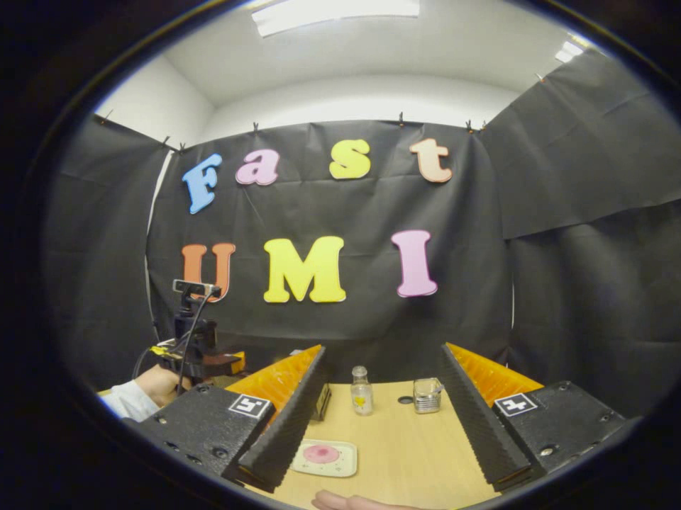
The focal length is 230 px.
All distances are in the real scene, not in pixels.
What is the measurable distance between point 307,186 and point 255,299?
61.9 cm

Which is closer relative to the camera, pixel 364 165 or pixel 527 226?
pixel 527 226

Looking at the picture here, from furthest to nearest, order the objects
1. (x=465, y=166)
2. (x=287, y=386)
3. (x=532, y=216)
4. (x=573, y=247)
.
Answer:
(x=465, y=166) > (x=532, y=216) > (x=573, y=247) > (x=287, y=386)

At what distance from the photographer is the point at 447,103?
1.054 m

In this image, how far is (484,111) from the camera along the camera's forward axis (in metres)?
1.000

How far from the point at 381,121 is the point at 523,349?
4.802ft

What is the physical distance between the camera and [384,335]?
33.84 inches

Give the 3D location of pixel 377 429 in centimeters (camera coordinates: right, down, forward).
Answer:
(6.9, 53.1, 43.1)

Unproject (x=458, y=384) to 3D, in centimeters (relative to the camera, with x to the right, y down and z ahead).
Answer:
(5.9, 7.9, 9.0)

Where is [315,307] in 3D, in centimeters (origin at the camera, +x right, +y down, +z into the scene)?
(-10.7, 24.1, 90.0)

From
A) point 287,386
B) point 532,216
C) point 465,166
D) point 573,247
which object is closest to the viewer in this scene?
point 287,386

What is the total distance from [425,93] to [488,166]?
79.5 centimetres

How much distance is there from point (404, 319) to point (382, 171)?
0.762m

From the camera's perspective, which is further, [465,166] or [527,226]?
[465,166]

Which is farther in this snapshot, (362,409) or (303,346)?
(303,346)

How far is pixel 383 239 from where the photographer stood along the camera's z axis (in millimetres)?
934

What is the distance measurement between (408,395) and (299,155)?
1.253 m

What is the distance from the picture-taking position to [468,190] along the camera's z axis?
914 millimetres

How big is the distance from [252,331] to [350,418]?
1.918 ft

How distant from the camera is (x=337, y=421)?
1.591 feet

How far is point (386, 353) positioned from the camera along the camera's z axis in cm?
85.2

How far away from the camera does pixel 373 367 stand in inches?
33.19

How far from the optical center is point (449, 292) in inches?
34.29
